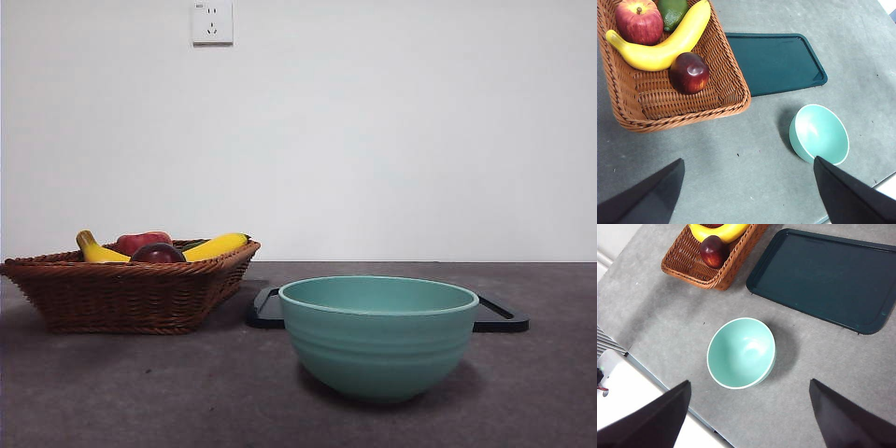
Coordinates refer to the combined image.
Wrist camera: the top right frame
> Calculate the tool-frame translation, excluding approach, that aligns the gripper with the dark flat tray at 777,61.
right 6.4 centimeters, then up 0.8 centimeters
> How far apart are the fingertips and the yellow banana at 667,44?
approx. 29.9 centimeters
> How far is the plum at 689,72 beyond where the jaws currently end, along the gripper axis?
approx. 22.0 centimeters
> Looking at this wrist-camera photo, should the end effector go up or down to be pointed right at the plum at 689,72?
up
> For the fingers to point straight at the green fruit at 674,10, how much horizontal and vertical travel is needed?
left 13.4 centimeters, then up 10.8 centimeters
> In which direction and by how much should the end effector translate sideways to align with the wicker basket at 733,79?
left 3.0 centimeters
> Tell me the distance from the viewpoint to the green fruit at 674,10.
approx. 37.6 centimeters
